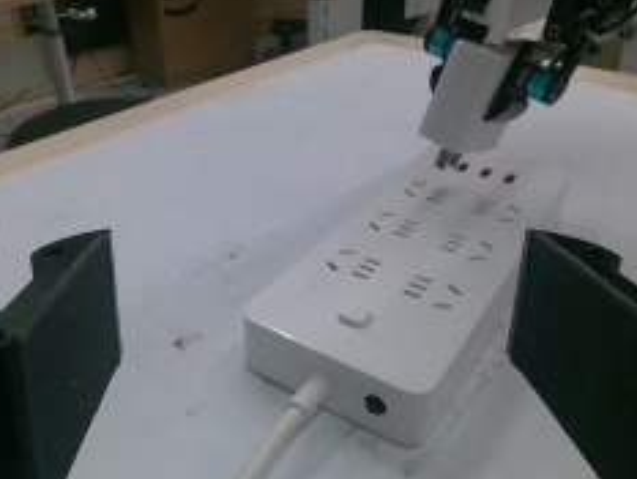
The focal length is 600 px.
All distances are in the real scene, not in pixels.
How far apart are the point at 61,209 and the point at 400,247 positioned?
0.759ft

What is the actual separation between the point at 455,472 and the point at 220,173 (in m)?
0.277

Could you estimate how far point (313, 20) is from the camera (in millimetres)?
2421

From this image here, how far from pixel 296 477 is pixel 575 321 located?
15.2cm

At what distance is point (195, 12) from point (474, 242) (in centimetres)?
263.3

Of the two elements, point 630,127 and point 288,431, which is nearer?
point 288,431

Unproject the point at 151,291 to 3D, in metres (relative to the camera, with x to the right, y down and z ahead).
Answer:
(-0.090, 0.028, 0.312)

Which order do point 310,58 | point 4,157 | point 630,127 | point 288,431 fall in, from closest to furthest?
1. point 288,431
2. point 4,157
3. point 630,127
4. point 310,58

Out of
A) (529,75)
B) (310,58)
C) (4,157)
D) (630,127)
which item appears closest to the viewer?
(529,75)

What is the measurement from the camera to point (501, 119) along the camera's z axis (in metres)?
0.303

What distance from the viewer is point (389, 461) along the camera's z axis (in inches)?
8.87

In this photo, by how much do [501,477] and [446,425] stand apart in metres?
0.028

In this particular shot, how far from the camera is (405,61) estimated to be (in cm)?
66.3

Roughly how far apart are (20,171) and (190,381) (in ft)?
0.898

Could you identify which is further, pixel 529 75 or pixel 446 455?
pixel 529 75

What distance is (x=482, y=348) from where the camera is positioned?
0.272 meters

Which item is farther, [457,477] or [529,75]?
[529,75]

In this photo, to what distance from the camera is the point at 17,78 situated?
1793 millimetres

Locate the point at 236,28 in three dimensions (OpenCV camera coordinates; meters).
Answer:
(-0.397, -1.006, 2.851)

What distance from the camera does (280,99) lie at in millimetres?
564

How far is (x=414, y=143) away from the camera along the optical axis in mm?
479

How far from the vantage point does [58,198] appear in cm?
39.7

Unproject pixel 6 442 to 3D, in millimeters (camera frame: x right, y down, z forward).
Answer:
(-38, 25, 69)
